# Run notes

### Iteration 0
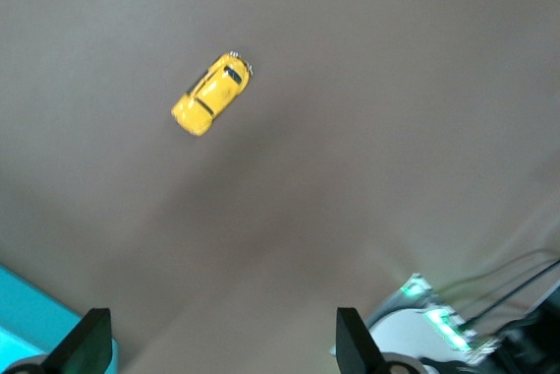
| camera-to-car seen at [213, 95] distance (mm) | 437 |
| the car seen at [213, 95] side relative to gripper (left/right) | left |

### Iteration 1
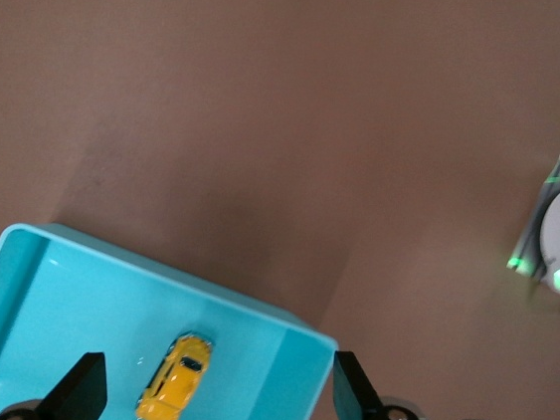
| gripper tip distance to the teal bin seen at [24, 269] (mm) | 298 |
